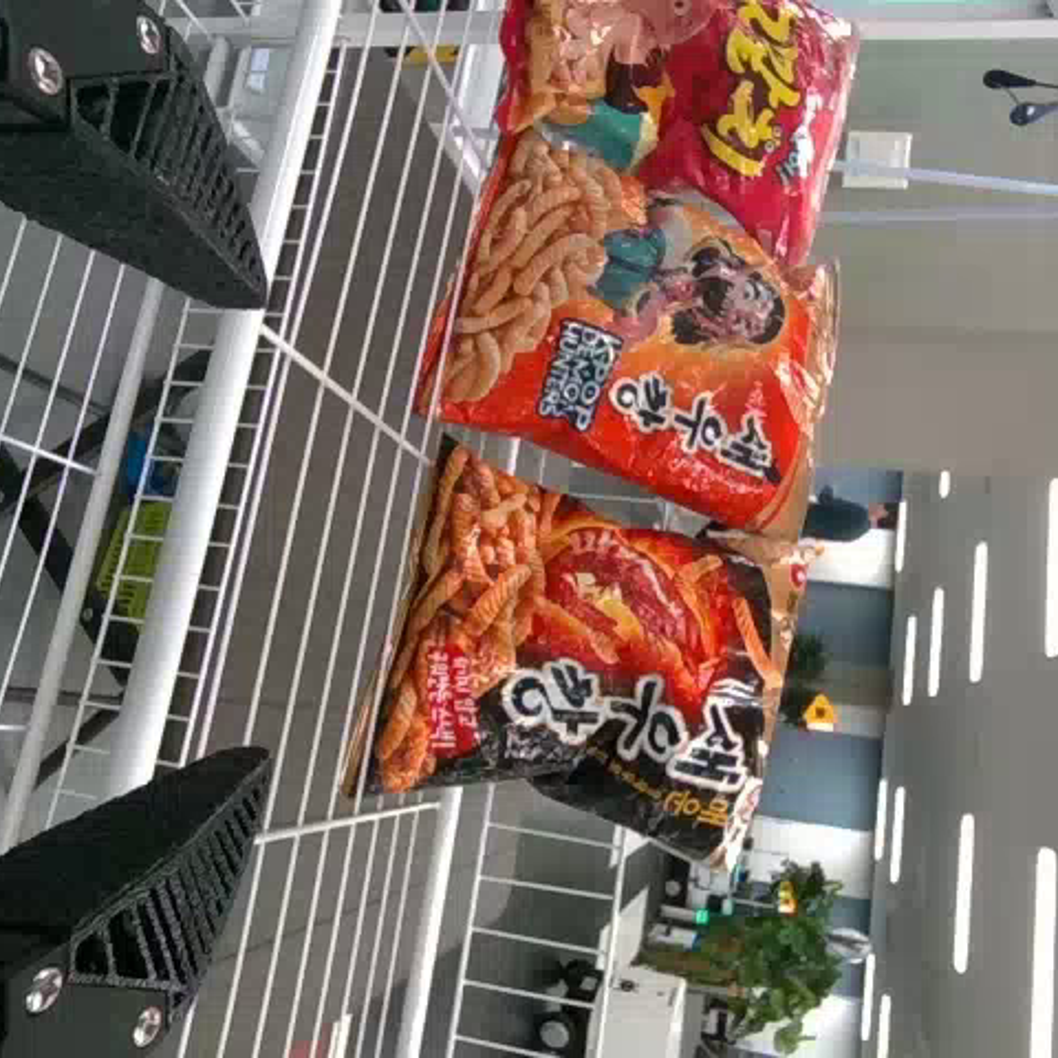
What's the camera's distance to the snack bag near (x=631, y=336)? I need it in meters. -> 0.432
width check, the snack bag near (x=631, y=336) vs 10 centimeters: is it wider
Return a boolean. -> true
